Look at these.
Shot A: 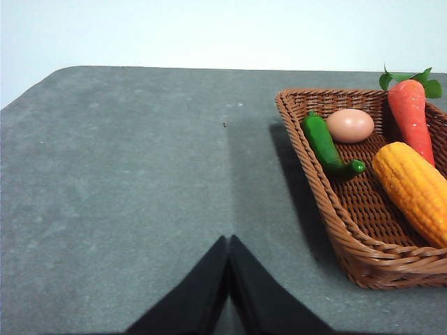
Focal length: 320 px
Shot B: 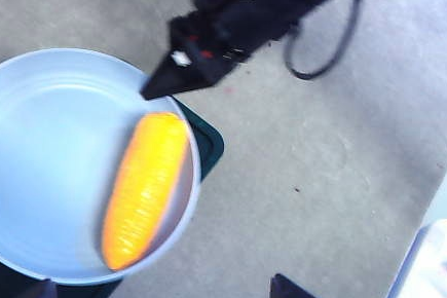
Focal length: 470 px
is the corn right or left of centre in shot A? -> right
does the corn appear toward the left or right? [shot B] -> left
